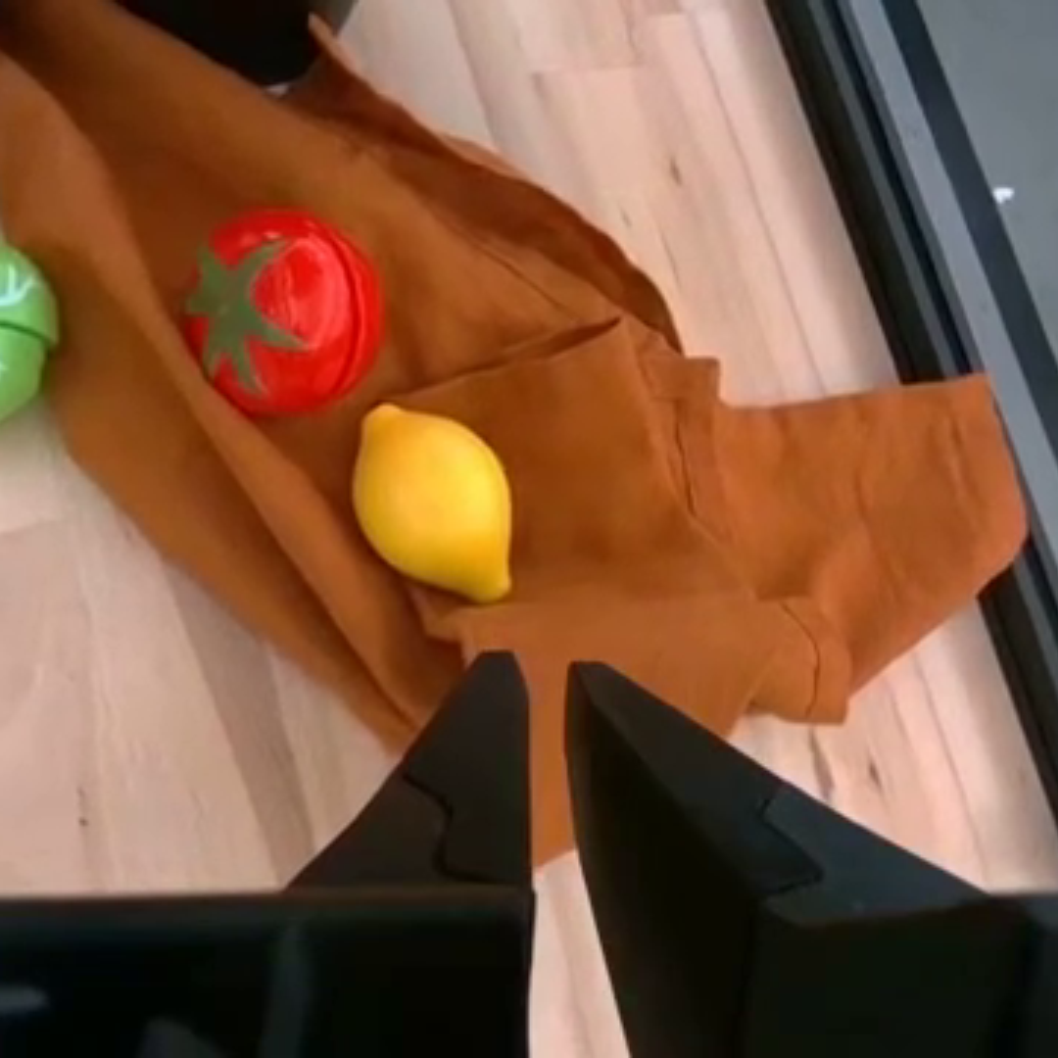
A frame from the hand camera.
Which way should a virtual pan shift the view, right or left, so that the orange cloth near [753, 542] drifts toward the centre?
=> Right
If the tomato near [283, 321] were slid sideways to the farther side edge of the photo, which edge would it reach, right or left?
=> Right
